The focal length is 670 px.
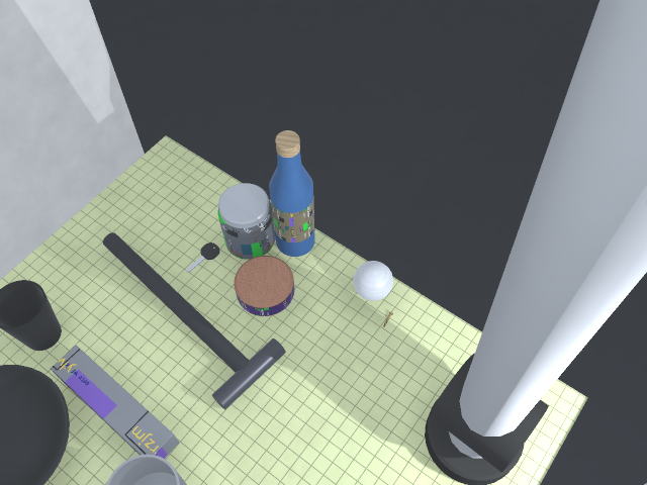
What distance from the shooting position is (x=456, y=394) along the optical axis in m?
0.74

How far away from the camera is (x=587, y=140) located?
254 mm

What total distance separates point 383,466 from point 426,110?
1.79 meters

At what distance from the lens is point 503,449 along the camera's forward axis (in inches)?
28.23

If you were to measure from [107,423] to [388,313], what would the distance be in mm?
403

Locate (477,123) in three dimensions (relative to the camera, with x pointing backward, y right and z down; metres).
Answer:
(-2.394, 0.553, -0.426)

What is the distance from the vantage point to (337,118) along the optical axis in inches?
94.94

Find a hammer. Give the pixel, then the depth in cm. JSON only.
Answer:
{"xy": [200, 326], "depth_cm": 91.6}

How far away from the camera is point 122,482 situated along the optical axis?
2.603 feet

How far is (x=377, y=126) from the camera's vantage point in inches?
94.07

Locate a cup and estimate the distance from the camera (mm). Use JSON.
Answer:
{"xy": [23, 309], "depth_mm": 918}

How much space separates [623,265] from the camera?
311 millimetres

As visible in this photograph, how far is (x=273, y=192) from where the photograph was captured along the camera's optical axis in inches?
35.11

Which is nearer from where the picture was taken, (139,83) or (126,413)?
(126,413)

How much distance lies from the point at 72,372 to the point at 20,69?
0.44 meters

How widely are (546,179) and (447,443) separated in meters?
0.58

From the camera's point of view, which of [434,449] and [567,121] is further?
[434,449]

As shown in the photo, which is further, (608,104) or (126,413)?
(126,413)

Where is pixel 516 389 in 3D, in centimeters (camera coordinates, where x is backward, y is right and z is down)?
(-53.3, 15.4, 11.8)

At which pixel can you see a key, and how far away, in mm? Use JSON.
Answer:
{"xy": [205, 254], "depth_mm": 1005}

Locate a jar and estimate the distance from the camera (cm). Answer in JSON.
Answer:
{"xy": [247, 220], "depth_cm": 92.3}
